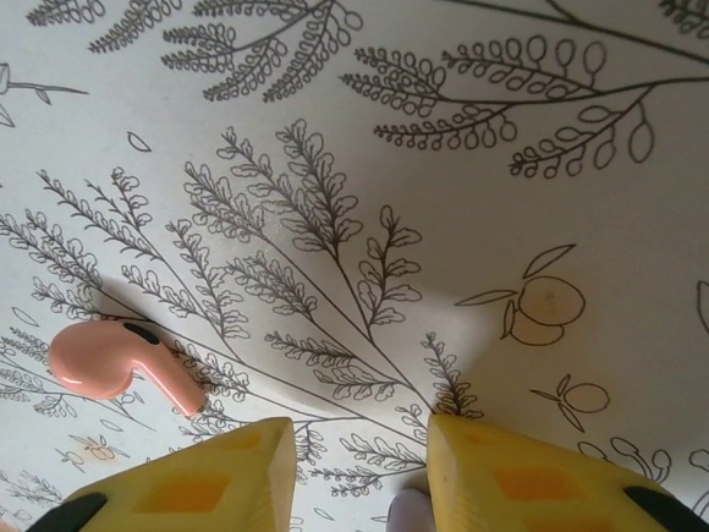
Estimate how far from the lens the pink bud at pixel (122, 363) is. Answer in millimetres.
The camera is 96 millimetres from the pink bud at pixel (122, 363).
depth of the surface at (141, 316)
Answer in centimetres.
Approximately 10.0 centimetres.
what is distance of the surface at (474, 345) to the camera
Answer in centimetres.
Depth: 7.9 centimetres.
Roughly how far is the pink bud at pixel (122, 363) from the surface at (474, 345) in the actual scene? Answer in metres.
They're about 0.069 metres apart.
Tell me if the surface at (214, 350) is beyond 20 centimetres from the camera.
no
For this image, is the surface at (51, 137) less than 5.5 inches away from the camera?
yes
